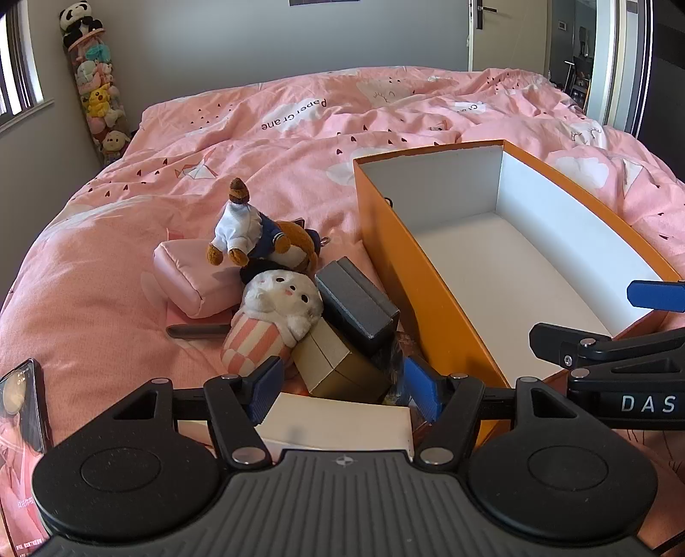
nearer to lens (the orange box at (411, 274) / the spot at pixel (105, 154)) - The orange box at (411, 274).
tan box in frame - Yes.
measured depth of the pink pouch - 26.8 centimetres.
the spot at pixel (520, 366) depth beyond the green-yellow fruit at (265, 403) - No green-yellow fruit visible.
